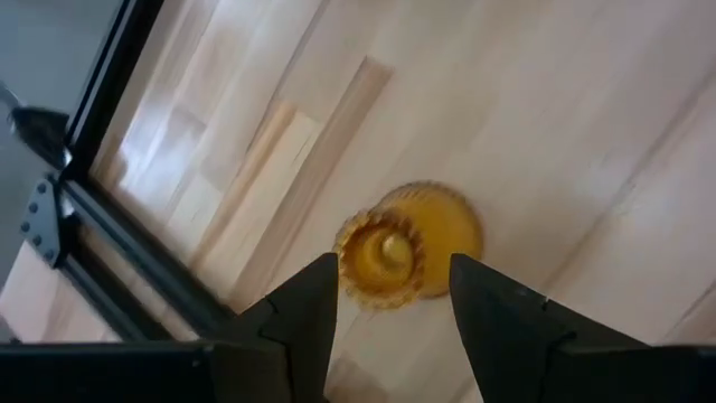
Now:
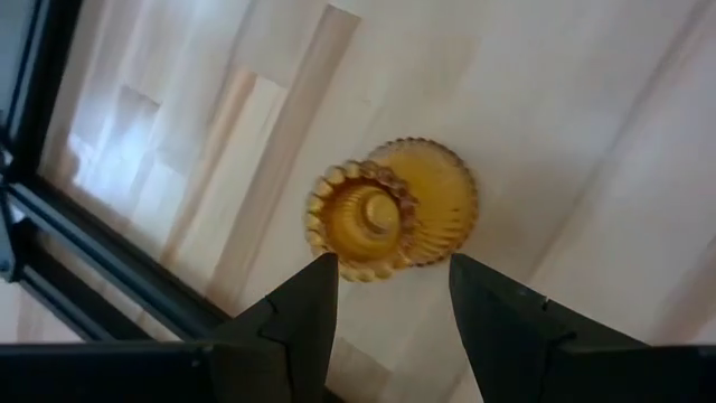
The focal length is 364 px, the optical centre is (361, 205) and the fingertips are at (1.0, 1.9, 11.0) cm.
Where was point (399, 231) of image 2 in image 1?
[411, 271]
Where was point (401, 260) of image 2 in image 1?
[410, 294]
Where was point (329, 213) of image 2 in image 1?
[353, 248]
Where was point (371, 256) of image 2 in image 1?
[385, 289]
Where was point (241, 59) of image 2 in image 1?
[284, 94]
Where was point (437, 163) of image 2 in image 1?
[449, 211]
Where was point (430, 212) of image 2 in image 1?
[439, 255]
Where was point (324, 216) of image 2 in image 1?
[349, 250]
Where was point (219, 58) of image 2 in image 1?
[266, 90]
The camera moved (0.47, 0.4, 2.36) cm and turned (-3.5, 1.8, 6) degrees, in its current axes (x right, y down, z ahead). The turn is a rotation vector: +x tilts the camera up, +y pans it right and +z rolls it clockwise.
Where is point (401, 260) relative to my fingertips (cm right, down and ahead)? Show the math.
In image 1: (410, 294)
Lens distortion: small
Without the rotation = (410, 294) rotated by (3.5, -1.8, -6) degrees = (406, 266)
Shift in y = 266 − 260 = 6 px, too small to triangulate
Depth ≈ 12.7 cm
Right of the camera = (x − centre x) × depth ÷ focal length = (401 − 361) × 12.7 ÷ 364 = 1.4 cm
Down from the camera = (y − centre y) × depth ÷ focal length = (260 − 205) × 12.7 ÷ 364 = 1.9 cm
Offset = (right, down, depth) − fingertips = (1.4, 1.9, 12.7) − (1.0, 1.9, 11.0) = (0.4, 0.0, 1.7) cm
Between the fingers? no
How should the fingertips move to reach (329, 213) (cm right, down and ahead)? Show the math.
In image 1: (353, 248)
Lens distortion: small, but there's too little parallax to triangulate reliably
Depth ≈ 12.9 cm
Right of the camera = (x − centre x) × depth ÷ focal length = (329 − 361) × 12.9 ÷ 364 = -1.1 cm
Down from the camera = (y − centre y) × depth ÷ focal length = (213 − 205) × 12.9 ÷ 364 = 0.3 cm
Offset = (right, down, depth) − fingertips = (-1.1, 0.3, 12.9) − (1.0, 1.9, 11.0) = (-2.1, -1.6, 1.9) cm
Between the fingers? no
